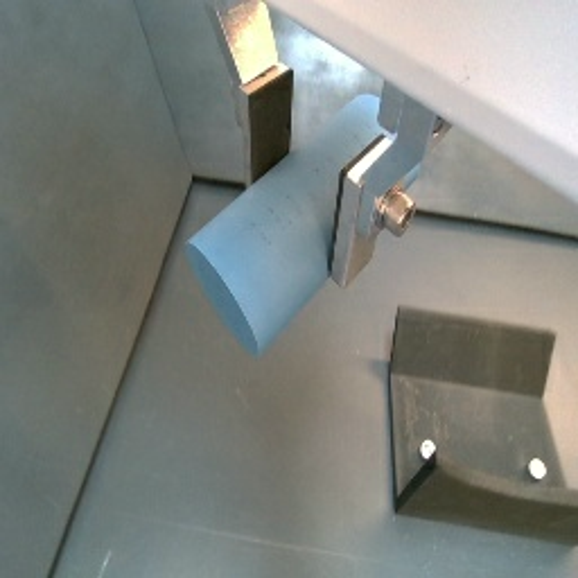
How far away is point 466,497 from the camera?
20.1 centimetres

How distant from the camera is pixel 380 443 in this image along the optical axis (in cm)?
25.9

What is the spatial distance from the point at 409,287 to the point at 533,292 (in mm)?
120

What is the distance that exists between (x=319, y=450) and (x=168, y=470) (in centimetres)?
10.7

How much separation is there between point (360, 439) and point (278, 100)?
0.627 ft

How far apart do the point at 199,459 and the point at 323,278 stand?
0.15 meters

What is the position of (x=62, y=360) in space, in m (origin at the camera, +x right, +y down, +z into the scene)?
(-0.149, 0.035, 0.237)

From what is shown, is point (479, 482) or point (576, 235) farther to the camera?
point (576, 235)

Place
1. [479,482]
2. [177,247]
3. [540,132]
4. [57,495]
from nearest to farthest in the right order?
[540,132] → [479,482] → [57,495] → [177,247]

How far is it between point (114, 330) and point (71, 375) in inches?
1.58

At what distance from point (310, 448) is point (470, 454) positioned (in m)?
0.11

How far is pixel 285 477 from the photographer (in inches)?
9.66

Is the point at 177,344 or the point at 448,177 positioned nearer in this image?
the point at 177,344

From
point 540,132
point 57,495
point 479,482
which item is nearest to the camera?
point 540,132

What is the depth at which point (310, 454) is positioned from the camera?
0.25 metres

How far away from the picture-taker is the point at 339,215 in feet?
0.41

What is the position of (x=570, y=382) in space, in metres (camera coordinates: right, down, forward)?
(0.236, 0.056, 0.288)

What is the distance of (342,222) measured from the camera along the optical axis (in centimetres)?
12.4

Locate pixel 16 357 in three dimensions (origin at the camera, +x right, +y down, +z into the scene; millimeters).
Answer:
(-165, 31, 217)

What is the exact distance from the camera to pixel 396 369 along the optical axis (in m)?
0.28

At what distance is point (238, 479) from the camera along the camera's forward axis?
0.799 ft

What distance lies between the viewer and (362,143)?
0.524 feet

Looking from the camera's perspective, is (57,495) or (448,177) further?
(448,177)
